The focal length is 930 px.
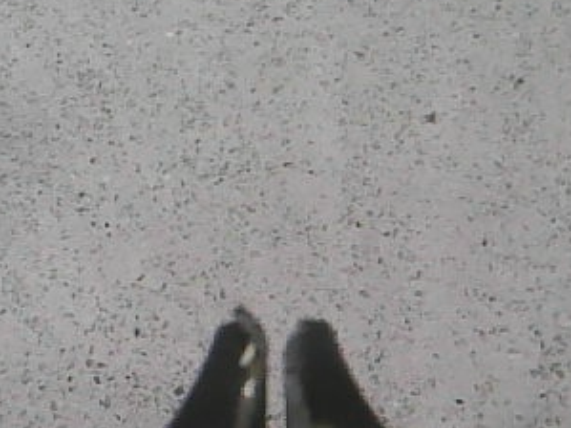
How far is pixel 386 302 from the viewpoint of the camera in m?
0.332

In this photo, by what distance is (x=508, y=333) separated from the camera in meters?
0.323

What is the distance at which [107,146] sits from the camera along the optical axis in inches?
14.81

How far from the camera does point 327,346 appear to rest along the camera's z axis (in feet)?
0.341

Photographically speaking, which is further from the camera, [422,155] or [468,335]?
[422,155]

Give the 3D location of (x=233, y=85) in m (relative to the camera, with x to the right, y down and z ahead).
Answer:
(-0.021, -0.053, 0.384)

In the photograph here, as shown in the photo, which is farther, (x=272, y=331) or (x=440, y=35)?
(x=440, y=35)

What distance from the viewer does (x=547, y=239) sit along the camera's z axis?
0.337m

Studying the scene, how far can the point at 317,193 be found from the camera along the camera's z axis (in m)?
0.355

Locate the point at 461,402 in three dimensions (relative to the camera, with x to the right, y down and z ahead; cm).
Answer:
(5.7, 6.1, 31.4)

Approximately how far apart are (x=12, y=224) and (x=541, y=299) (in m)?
0.199

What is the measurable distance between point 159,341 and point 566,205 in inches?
6.06

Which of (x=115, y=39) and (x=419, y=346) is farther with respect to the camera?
(x=115, y=39)

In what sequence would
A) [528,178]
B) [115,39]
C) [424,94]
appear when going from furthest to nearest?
1. [115,39]
2. [424,94]
3. [528,178]

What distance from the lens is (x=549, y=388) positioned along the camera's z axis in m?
0.313

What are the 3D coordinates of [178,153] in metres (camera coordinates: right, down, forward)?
(-0.043, -0.024, 0.371)

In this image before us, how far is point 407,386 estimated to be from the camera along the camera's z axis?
1.043 feet

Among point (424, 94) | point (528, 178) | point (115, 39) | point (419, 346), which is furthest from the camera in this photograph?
point (115, 39)

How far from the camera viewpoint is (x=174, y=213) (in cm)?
35.8

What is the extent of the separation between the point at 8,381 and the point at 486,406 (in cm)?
16.4

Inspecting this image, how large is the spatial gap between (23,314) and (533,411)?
0.593 feet

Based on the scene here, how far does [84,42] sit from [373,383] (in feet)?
0.639

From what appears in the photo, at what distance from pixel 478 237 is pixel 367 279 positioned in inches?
1.69
